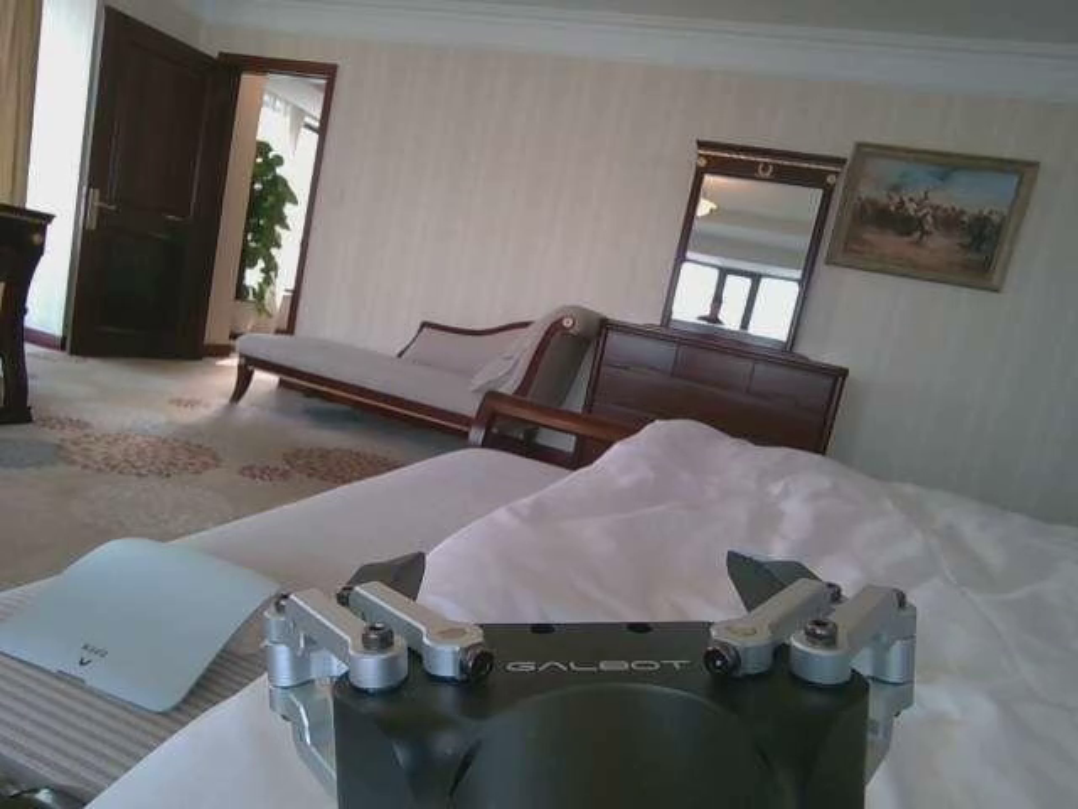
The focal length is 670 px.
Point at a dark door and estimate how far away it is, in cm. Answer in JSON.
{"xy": [144, 186], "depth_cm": 392.5}
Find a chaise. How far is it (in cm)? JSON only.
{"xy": [403, 363], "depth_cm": 353.5}
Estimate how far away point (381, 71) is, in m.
3.95
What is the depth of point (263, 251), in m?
4.78
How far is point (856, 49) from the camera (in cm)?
323.1
